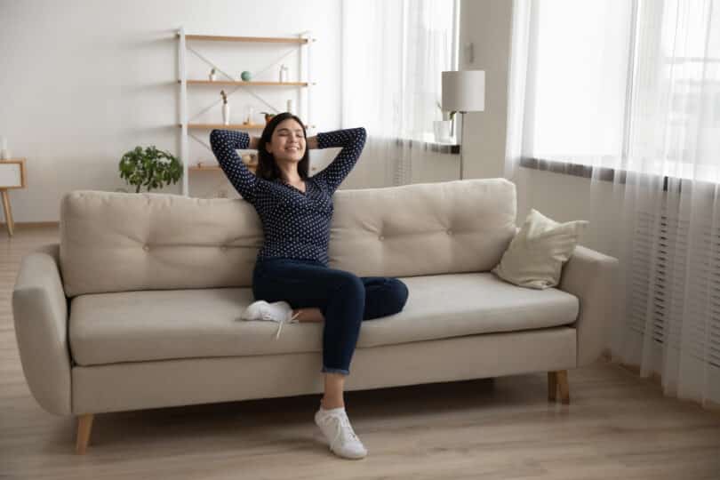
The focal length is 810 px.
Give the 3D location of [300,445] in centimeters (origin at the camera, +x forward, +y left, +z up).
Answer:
(269, 20, -69)

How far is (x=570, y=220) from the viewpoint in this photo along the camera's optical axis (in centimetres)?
409

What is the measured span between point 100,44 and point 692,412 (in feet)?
19.5

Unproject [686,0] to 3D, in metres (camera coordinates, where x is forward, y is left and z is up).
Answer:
(3.10, -1.26, 0.92)

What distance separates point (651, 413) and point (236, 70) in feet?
18.1

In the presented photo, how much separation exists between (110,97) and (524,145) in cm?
429

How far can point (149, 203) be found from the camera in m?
3.08

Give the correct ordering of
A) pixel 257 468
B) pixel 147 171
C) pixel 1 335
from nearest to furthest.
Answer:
pixel 257 468
pixel 1 335
pixel 147 171

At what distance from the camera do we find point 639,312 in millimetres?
3461

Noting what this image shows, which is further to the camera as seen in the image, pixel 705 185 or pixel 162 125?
pixel 162 125

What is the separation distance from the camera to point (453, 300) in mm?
2932

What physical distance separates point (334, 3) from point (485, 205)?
485 centimetres

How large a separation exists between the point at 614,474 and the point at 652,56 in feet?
5.71

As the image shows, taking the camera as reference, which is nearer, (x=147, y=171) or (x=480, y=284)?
(x=480, y=284)

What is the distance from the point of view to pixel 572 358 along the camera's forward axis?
3033mm

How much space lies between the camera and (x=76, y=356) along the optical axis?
2.54m

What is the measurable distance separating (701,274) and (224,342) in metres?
1.80

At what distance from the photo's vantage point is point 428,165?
5988mm

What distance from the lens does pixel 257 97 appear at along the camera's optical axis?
7637mm

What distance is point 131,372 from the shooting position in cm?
260

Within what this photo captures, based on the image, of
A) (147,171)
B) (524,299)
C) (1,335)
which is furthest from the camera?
(147,171)

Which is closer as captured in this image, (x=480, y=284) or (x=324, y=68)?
(x=480, y=284)

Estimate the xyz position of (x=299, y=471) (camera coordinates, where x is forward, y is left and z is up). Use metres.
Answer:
(2.50, 0.19, -0.72)
